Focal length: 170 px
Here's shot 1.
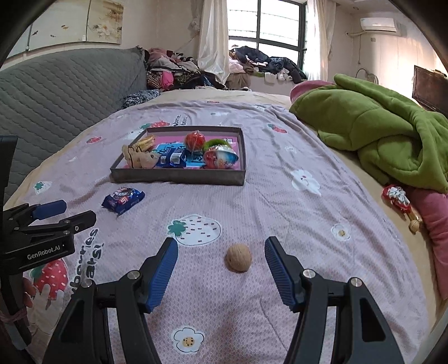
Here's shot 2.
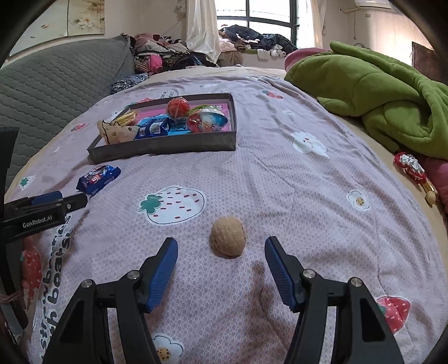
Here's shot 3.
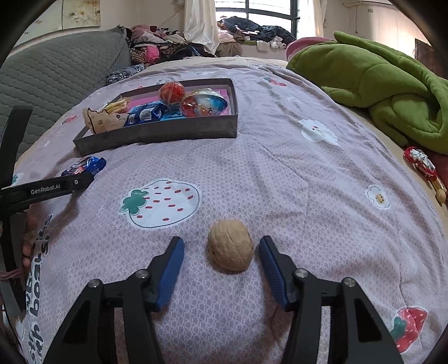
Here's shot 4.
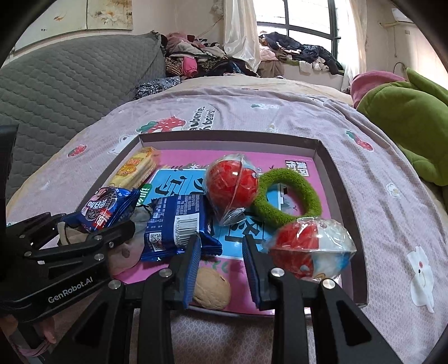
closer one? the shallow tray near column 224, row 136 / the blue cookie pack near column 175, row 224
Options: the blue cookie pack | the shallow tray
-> the blue cookie pack
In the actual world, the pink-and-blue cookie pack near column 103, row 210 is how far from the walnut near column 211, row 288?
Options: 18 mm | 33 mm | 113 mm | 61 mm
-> 113 mm
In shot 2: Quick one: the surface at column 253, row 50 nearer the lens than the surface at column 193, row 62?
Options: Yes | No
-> No
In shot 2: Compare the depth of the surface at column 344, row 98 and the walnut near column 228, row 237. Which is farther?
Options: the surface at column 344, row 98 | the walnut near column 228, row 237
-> the surface at column 344, row 98
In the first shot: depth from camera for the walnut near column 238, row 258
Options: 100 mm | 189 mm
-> 189 mm
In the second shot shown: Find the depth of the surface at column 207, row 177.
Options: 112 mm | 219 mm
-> 219 mm
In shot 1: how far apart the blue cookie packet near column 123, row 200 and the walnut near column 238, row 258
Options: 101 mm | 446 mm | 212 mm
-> 212 mm
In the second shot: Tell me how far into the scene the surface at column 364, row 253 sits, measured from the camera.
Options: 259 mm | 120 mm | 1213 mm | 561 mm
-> 120 mm
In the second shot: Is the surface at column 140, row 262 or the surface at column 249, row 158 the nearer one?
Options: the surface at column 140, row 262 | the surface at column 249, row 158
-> the surface at column 140, row 262
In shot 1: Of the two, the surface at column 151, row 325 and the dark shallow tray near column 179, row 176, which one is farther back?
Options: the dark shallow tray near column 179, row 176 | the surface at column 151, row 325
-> the dark shallow tray near column 179, row 176
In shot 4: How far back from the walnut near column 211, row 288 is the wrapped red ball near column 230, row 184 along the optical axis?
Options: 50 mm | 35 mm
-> 35 mm
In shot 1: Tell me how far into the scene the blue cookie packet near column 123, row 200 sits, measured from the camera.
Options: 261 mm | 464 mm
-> 261 mm
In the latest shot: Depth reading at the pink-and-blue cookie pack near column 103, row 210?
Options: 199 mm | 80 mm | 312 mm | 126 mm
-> 126 mm
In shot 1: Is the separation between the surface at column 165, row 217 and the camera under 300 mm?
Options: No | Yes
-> Yes
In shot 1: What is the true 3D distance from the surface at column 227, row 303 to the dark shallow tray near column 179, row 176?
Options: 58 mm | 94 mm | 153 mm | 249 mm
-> 249 mm
